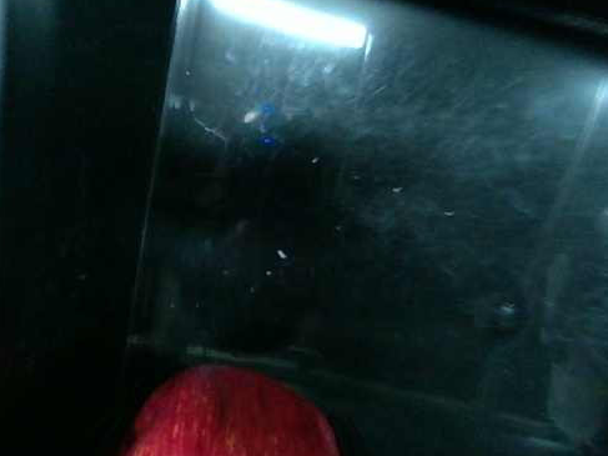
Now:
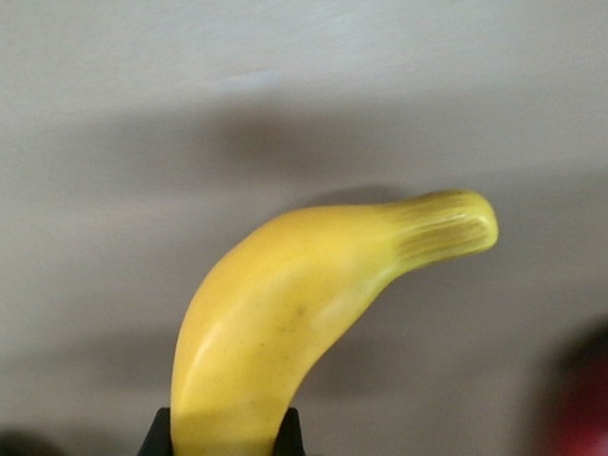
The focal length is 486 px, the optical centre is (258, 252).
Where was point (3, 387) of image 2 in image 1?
out of view
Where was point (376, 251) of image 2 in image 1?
out of view
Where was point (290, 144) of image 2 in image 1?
out of view
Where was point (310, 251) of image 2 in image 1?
out of view
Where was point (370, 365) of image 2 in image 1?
out of view
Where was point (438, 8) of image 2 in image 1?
out of view
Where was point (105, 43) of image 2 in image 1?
out of view
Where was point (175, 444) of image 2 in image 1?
on the gripper
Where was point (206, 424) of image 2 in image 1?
out of view
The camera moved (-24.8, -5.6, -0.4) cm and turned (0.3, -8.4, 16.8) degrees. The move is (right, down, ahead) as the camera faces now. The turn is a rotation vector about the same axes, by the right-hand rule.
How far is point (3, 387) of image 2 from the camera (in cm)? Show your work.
Same point in image 1: out of view, so can't triangulate
Depth ≈ 22.3 cm
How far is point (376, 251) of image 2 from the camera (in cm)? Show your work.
Same point in image 1: out of view, so can't triangulate
Depth ≈ 12.4 cm
